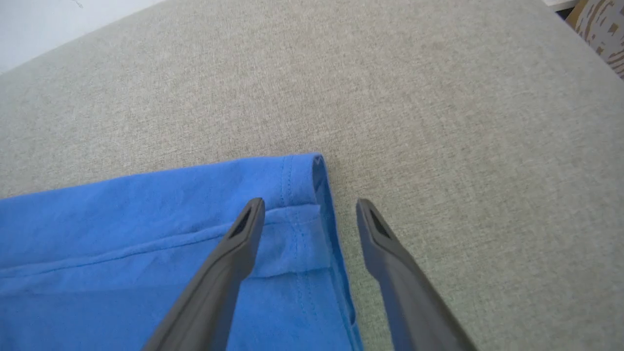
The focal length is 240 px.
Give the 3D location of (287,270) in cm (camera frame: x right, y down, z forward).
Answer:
(-1.2, 4.9, 12.1)

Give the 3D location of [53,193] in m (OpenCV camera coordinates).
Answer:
(-0.190, 0.015, 0.169)

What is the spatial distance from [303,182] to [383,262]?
6.1 centimetres

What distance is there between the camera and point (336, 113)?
0.169 meters

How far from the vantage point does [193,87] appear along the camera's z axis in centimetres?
19.8

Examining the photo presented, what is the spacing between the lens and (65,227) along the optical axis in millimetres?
156

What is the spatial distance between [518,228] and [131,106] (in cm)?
29.4

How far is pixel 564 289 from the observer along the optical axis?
122 millimetres

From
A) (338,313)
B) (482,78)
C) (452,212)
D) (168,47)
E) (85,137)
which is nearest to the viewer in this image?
(338,313)

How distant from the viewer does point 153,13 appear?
277 mm

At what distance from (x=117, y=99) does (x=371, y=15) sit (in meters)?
0.236

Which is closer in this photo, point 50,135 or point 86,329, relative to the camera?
point 86,329

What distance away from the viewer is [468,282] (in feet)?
0.418

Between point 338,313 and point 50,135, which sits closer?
point 338,313

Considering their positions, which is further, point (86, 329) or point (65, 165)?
point (65, 165)

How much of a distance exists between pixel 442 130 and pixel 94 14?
577 millimetres

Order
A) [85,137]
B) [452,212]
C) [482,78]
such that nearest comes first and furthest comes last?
[452,212], [482,78], [85,137]

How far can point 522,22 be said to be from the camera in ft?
0.620

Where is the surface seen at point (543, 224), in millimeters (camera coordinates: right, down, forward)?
(133, 29, 132)

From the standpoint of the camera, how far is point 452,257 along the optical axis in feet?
0.432

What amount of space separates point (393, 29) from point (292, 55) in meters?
0.086

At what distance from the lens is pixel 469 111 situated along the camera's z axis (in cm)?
15.8

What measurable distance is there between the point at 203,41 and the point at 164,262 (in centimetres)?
19.7
